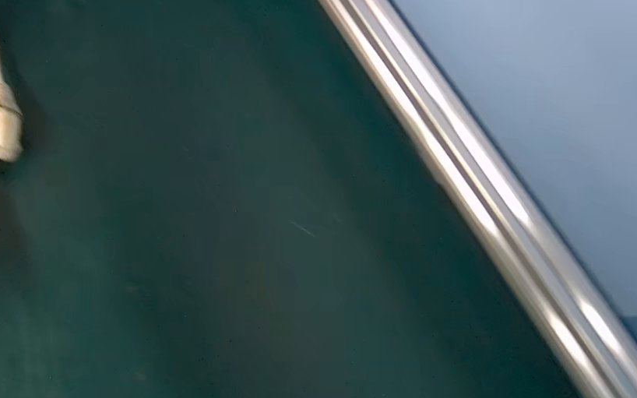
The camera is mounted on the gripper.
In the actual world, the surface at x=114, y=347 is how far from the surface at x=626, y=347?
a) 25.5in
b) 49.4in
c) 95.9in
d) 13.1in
d) 13.1in
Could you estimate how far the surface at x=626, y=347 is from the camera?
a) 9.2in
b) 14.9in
b) 14.9in
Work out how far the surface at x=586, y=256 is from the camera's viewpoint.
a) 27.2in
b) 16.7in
b) 16.7in
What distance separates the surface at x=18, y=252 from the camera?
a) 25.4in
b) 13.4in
b) 13.4in
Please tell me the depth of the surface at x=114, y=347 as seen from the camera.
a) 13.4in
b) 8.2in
a) 13.4in
